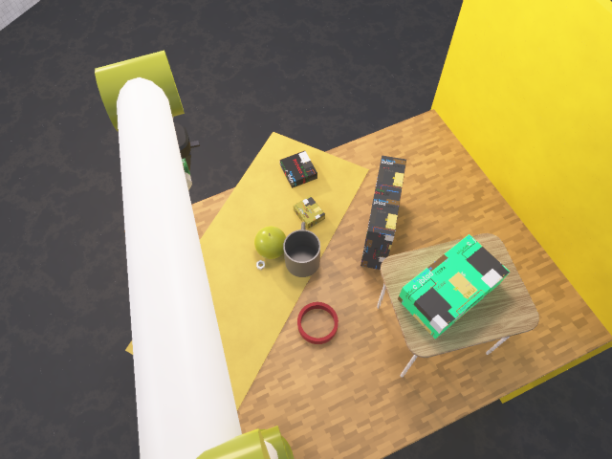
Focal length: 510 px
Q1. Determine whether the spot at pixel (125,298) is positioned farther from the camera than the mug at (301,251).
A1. yes

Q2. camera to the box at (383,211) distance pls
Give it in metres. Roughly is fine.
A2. 1.1 metres

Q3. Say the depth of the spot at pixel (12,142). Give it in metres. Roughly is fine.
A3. 2.4 metres

